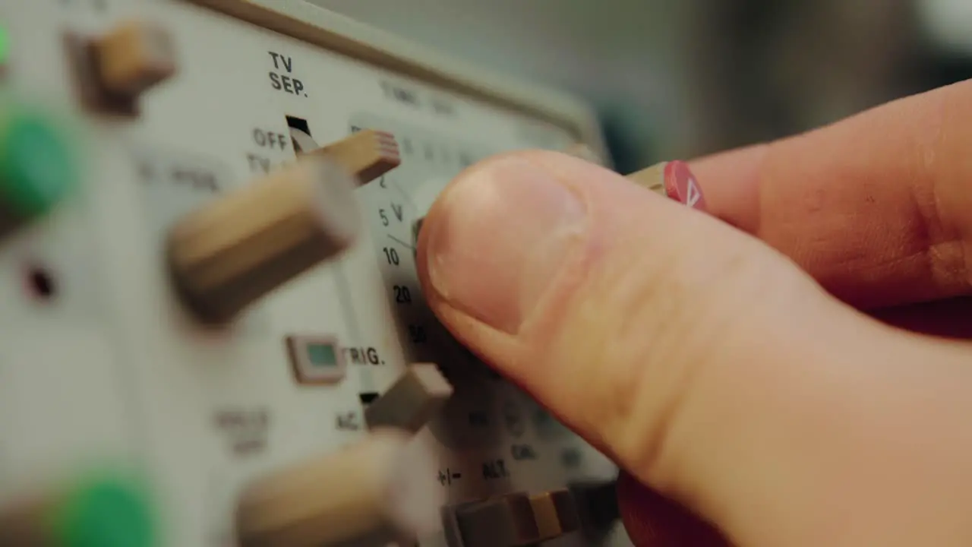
<question>Let me know whether the selector dial seen at 260,236 exceeds 2 cm in width. Return JSON.</question>
<answer>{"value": false}</answer>
<question>Kindly provide the distance between the small rectangular indicator seen at 316,358 and the selector dial seen at 260,236. Measure in cm. Return JSON.</question>
<answer>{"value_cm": 1.8}</answer>
